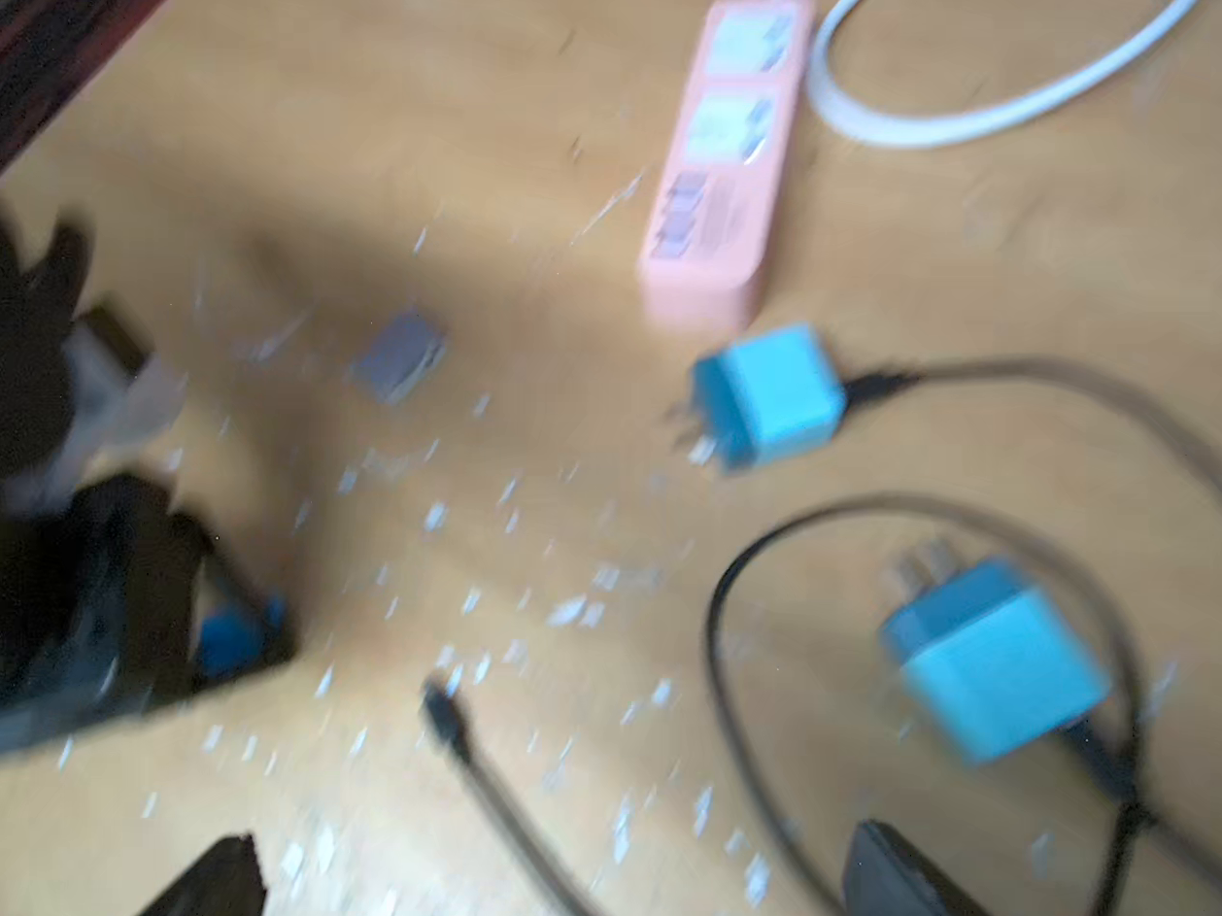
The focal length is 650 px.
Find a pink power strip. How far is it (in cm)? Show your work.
Location: (704, 246)
Endpoints: (670, 146), (782, 169)
Size in pixels = sqrt((782 - 670)^2 + (169 - 146)^2) = 114 px
Physical size: about 4.8 cm
Distance from the camera = focal length * physical size / size in pixels = 650 * 4.8 / 114 = 27.4 cm
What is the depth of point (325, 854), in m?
0.246
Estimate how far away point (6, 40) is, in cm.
52.4
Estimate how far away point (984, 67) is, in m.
0.298
